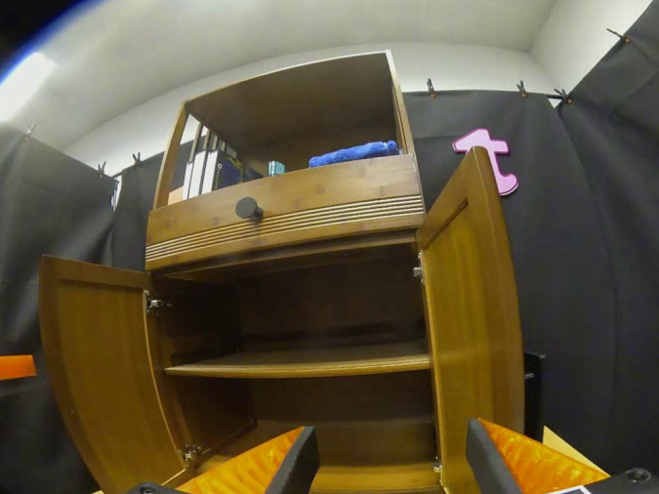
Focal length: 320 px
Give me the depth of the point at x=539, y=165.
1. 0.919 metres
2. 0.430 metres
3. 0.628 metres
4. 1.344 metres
1. 0.919 metres
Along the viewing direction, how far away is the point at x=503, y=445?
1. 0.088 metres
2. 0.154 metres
1. 0.088 metres
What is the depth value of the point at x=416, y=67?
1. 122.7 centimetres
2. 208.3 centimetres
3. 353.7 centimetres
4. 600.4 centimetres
1. 122.7 centimetres
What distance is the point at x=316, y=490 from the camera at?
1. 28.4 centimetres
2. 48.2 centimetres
2. 48.2 centimetres
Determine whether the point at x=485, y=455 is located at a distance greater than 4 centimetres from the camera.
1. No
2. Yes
2. Yes
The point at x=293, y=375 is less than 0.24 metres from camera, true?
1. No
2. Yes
1. No
